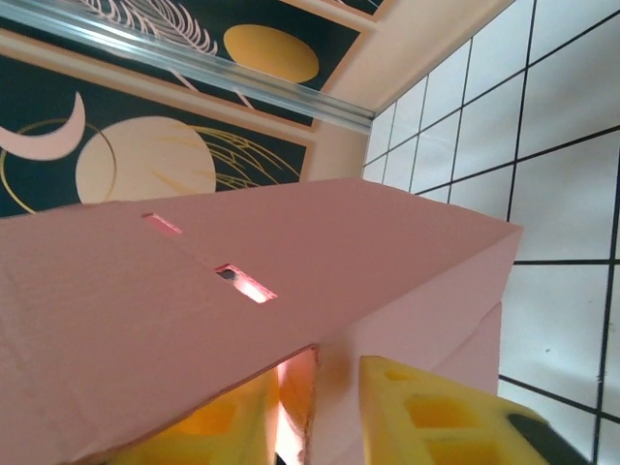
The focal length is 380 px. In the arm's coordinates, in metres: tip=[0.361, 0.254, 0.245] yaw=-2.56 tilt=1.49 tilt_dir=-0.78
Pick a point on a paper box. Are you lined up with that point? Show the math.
Paper box: at (126, 331)
Going straight down, the gripper lands at: (318, 377)
Offset right in the image ≈ 0.009 m, ignoring height (the point only appears left of the landing spot because of the viewpoint)
Offset up in the image ≈ -0.004 m
Image right, in the arm's axes = (cos(yaw), sin(yaw)) = (cos(-2.56), sin(-2.56)) = (-0.836, -0.549)
Image up, in the arm's axes = (-sin(yaw), cos(yaw)) = (0.549, -0.836)
Move = offset right × image right + offset up × image up = 0.009 × (-0.836, -0.549) + (-0.004) × (0.549, -0.836) = (-0.010, -0.002) m
New position = tip + move = (0.361, 0.254) + (-0.010, -0.002) = (0.351, 0.252) m
Distance to move = √((-0.010)² + (-0.002)²) = 0.010 m
Lined up (within 0.02 m)? 0.010 < 0.02, so yes
